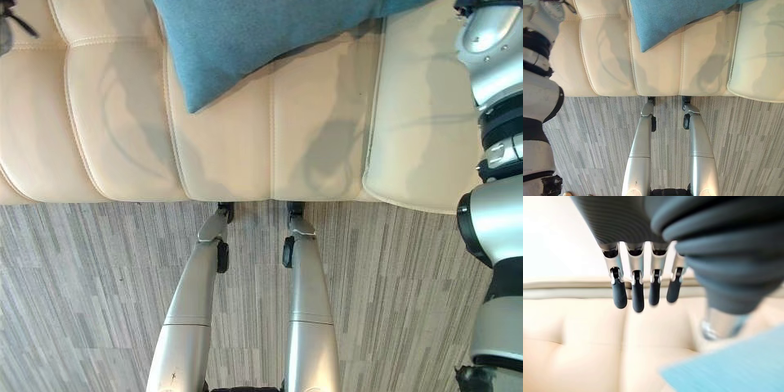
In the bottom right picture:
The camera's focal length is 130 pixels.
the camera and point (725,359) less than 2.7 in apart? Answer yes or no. no
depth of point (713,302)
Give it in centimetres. The camera is 9 cm from point (713,302).
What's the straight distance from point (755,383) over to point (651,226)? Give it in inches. About 6 in, straight-line.
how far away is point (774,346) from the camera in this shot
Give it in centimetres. Roughly 12 cm from the viewpoint.
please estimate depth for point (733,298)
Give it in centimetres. The camera is 7 cm from point (733,298).
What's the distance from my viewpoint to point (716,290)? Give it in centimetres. 7 cm.
